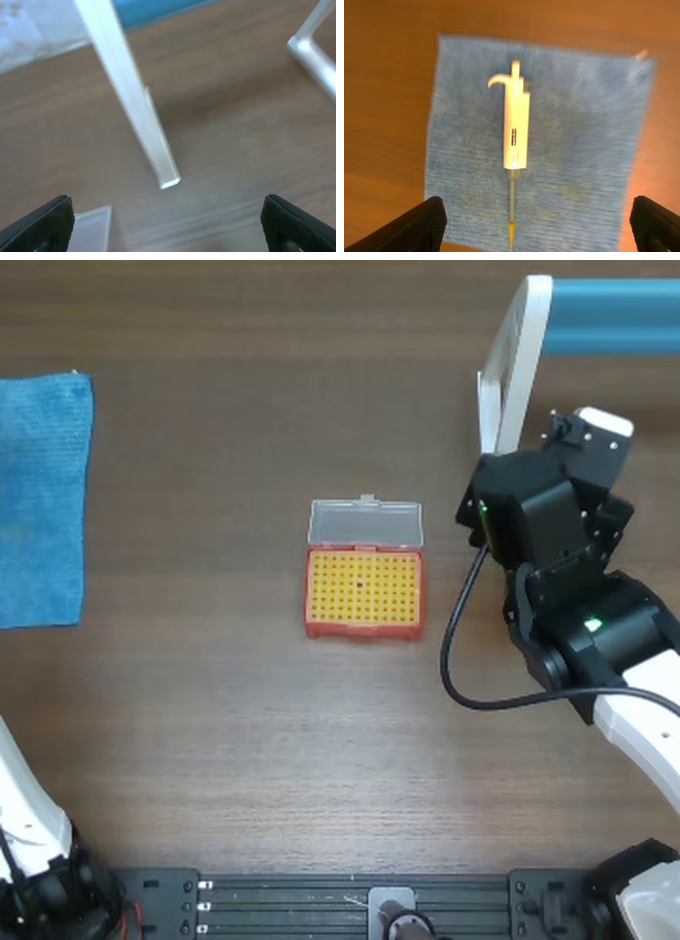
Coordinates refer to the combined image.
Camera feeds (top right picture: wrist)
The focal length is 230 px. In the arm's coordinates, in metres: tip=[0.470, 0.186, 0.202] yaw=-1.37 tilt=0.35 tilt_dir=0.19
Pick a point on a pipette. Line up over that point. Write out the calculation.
Pipette: pixel (515, 129)
Spot straight below the gripper: (542, 135)
Offset right in the image ≈ -0.033 m
Offset up in the image ≈ 0.010 m
Image right, in the arm's axes = (cos(yaw), sin(yaw)) = (cos(-1.37), sin(-1.37)) = (0.199, -0.980)
Image up, in the arm's axes = (-sin(yaw), cos(yaw)) = (0.980, 0.199)
Move = offset right × image right + offset up × image up = -0.033 × (0.199, -0.980) + 0.010 × (0.980, 0.199) = (0.003, 0.034) m
Target = tip + move = (0.470, 0.186) + (0.003, 0.034) = (0.473, 0.220) m
Length of the move = √(0.003² + 0.034²) = 0.034 m
Lined up before moving (within 0.02 m)? 0.034 ≥ 0.02, so no
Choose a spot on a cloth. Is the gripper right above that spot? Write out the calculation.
Cloth: pixel (593, 140)
Spot straight below the gripper: (542, 135)
Offset right in the image ≈ 0.067 m
Offset up in the image ≈ -0.006 m
Image right, in the arm's axes = (cos(yaw), sin(yaw)) = (cos(-1.37), sin(-1.37)) = (0.199, -0.980)
Image up, in the arm's axes = (-sin(yaw), cos(yaw)) = (0.980, 0.199)
Move = offset right × image right + offset up × image up = 0.067 × (0.199, -0.980) + (-0.006) × (0.980, 0.199) = (0.007, -0.067) m
Target = tip + move = (0.470, 0.186) + (0.007, -0.067) = (0.477, 0.119) m
Length of the move = √(0.007² + (-0.067)²) = 0.067 m
Lined up (within 0.02 m)? 0.067 ≥ 0.02, so no
